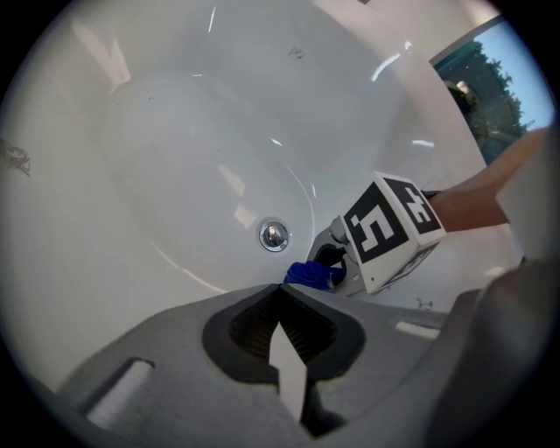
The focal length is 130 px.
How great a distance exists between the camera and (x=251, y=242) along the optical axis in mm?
272

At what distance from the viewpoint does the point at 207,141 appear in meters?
0.262

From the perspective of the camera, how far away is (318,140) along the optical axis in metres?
0.298

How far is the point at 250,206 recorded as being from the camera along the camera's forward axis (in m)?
0.285

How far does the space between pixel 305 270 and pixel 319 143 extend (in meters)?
0.302

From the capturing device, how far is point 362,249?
0.105 meters

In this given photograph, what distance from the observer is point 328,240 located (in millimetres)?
194

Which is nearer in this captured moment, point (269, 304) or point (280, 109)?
point (269, 304)

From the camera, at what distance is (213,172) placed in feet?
0.871

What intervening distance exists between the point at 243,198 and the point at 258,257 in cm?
13.3

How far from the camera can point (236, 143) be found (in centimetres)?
28.5

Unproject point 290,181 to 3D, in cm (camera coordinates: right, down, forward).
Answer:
(2.5, -10.2, 31.8)

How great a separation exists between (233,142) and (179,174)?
145 millimetres

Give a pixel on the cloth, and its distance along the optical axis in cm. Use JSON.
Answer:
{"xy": [308, 275], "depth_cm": 17.3}

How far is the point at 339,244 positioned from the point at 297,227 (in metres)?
0.146

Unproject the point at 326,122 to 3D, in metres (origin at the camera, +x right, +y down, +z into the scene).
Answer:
(0.118, -0.253, 0.277)
